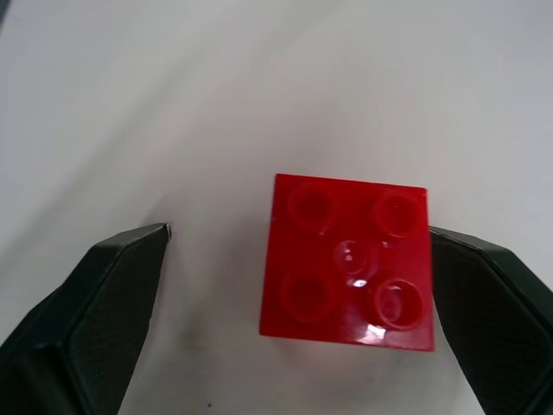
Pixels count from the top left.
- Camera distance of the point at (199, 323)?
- Estimated at 3.8 inches.
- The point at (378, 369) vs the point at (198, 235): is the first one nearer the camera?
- Yes.
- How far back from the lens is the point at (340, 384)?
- Around 3.4 inches.
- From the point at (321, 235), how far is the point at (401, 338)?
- It comes to 1.0 inches.
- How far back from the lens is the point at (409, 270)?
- It's about 2.8 inches away.
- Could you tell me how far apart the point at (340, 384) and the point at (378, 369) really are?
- Estimated: 0.4 inches.
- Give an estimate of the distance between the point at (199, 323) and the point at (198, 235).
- Estimated: 1.0 inches.
